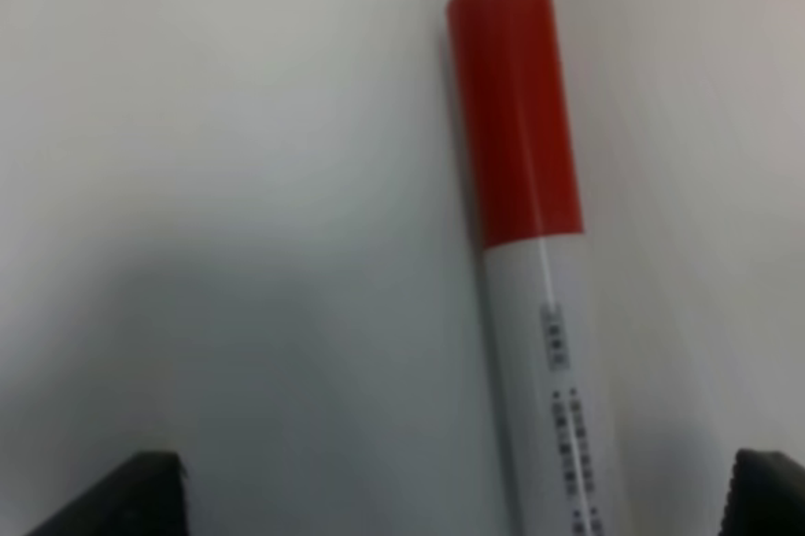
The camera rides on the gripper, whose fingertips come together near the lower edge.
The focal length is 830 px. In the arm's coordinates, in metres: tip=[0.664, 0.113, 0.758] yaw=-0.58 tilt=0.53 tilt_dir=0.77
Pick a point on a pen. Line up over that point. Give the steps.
Pen: pixel (546, 331)
Spot straight below the gripper: (447, 503)
Gap right in the image ≈ 0.011 m
Gap up in the image ≈ 0.025 m
Image right, in the arm's axes = (cos(yaw), sin(yaw)) = (cos(-0.58), sin(-0.58)) = (0.836, -0.548)
Image up, in the arm's axes = (-sin(yaw), cos(yaw)) = (0.548, 0.836)
Move = gap right * image right + gap up * image up = 0.011 * (0.836, -0.548) + 0.025 * (0.548, 0.836) = (0.023, 0.015) m
Goal = tip + move = (0.664, 0.113) + (0.023, 0.015) = (0.687, 0.128) m
Distance to move = sqrt(0.023^2 + 0.015^2) = 0.027 m
Lined up already (within 0.02 m)? 0.027 >= 0.02, so no
